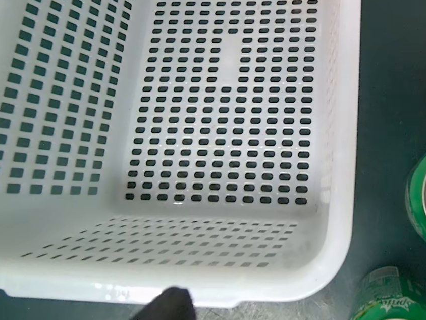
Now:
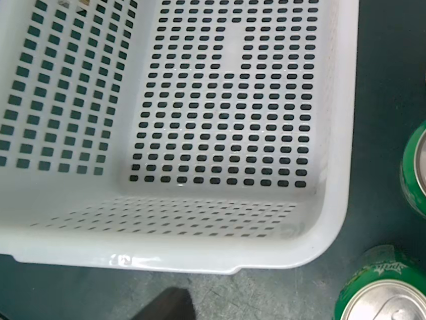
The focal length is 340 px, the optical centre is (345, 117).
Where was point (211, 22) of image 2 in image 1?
[207, 33]
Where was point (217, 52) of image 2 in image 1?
[213, 64]
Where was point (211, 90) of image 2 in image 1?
[208, 104]
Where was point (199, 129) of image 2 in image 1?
[196, 145]
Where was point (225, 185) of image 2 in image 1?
[224, 203]
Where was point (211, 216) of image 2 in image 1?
[211, 239]
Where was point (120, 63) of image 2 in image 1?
[113, 78]
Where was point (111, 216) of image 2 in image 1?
[106, 241]
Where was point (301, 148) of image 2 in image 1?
[301, 164]
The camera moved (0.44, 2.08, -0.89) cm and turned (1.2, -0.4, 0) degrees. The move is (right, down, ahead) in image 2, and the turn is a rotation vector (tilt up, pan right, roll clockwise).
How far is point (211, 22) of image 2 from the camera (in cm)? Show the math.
Same point in image 1: (207, 33)
Lens distortion: small, but non-square pixels can throw off triangulation
Depth ≈ 36.0 cm
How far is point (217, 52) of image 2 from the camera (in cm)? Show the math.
Same point in image 1: (213, 64)
Lens distortion: small, but non-square pixels can throw off triangulation
Depth ≈ 35.2 cm
